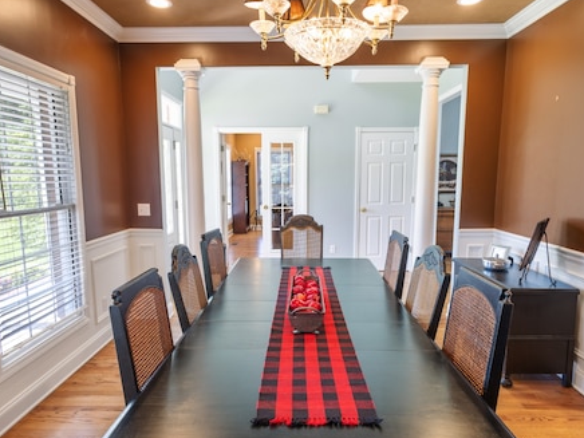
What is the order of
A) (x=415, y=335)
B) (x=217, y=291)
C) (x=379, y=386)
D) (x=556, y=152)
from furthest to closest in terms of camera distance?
(x=556, y=152) > (x=217, y=291) > (x=415, y=335) > (x=379, y=386)

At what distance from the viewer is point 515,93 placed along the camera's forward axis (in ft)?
10.5

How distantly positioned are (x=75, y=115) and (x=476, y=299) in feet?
9.07

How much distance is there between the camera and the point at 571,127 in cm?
254

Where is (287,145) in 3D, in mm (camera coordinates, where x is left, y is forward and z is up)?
(72, 5607, 1071)

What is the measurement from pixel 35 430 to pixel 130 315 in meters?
1.44

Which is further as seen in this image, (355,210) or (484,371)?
(355,210)

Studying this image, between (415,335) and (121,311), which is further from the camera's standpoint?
(415,335)

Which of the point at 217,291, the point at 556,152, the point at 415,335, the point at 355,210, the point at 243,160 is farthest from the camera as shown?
the point at 243,160

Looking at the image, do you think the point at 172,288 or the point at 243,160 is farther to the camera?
the point at 243,160

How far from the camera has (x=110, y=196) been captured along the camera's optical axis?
324cm

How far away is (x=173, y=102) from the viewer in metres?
4.85

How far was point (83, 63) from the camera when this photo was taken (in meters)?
2.88

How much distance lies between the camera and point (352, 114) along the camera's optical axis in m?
5.43

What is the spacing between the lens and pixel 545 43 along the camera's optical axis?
282 centimetres

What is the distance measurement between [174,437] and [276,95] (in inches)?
199

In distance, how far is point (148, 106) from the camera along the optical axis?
3484mm

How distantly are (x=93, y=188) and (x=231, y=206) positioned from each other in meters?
5.69

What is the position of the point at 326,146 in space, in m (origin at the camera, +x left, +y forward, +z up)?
(-0.48, 5.48, 1.03)

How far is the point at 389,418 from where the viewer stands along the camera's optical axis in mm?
1067

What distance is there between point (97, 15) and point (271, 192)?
10.8 feet

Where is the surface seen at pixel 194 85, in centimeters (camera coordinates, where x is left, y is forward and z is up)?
(89, 351, 122)

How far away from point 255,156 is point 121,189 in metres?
6.20
